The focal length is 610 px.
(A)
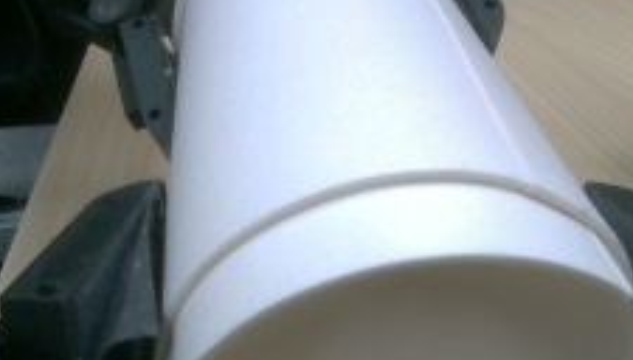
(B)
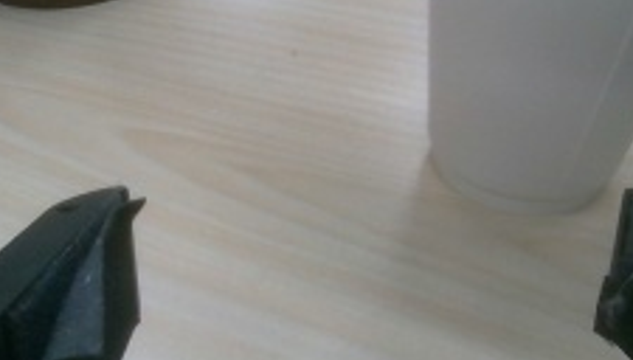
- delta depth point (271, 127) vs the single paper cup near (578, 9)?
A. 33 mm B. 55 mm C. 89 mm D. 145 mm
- C.
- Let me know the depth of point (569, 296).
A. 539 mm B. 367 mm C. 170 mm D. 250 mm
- C.
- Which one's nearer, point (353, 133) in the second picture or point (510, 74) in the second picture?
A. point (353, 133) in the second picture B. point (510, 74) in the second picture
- B.
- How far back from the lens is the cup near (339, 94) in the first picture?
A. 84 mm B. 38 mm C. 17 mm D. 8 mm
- A.
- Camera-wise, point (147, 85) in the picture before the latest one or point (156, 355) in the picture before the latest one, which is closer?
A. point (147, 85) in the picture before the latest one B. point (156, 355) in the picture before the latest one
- B.
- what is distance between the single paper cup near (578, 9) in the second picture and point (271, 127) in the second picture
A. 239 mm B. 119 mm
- B.
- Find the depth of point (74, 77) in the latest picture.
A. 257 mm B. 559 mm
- A.
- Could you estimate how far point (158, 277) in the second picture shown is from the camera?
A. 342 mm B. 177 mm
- B.
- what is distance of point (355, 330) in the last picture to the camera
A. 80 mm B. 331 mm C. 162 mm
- C.
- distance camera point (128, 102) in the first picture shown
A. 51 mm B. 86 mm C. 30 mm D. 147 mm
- D.
